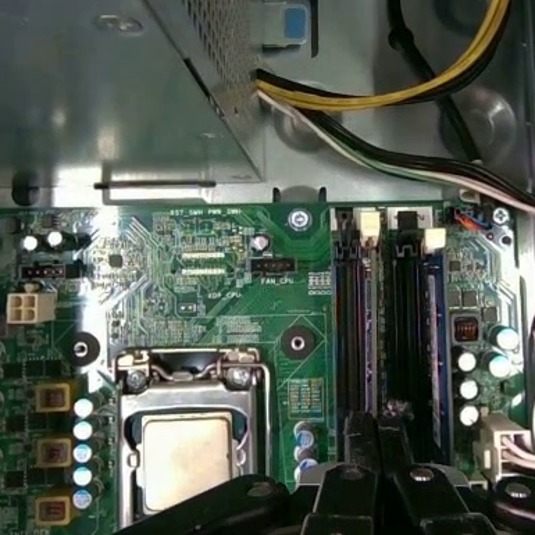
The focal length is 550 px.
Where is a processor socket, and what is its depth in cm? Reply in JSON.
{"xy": [182, 445], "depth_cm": 18.4}
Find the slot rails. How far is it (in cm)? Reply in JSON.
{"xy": [377, 314], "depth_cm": 19.0}
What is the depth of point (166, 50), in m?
0.079
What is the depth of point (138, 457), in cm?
18.3
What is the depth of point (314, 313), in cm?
19.5
